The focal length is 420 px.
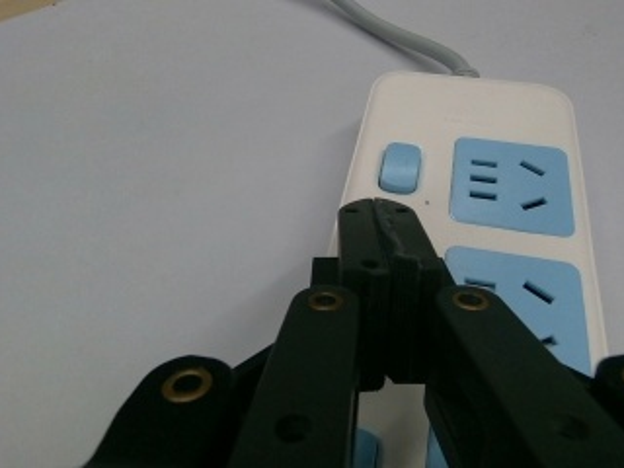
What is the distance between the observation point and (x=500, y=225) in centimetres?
11.5

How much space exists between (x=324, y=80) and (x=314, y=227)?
0.084m

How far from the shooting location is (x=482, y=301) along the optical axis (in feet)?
0.236

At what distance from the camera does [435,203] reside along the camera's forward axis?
121 millimetres

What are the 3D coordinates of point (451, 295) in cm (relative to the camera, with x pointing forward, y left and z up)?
(7.3, -2.5, -1.1)

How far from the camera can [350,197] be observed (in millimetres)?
127

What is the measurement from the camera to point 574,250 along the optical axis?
0.355 feet

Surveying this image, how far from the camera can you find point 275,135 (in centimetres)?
18.5

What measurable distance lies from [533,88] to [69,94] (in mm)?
209

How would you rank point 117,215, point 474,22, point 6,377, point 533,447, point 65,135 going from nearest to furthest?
1. point 533,447
2. point 6,377
3. point 117,215
4. point 65,135
5. point 474,22

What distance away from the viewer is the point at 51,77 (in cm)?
22.3

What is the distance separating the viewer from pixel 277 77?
0.679 ft

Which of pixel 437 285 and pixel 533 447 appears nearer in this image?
pixel 533 447

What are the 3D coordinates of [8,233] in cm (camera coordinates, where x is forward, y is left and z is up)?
(16.9, 11.5, 0.0)

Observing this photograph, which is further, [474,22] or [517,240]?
[474,22]

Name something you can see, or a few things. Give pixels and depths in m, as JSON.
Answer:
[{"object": "strip", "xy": [474, 117], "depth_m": 0.139}, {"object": "blue switch", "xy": [400, 168], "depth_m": 0.127}]

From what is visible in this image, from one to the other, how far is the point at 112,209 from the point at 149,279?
1.50 inches

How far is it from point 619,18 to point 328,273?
0.234 m
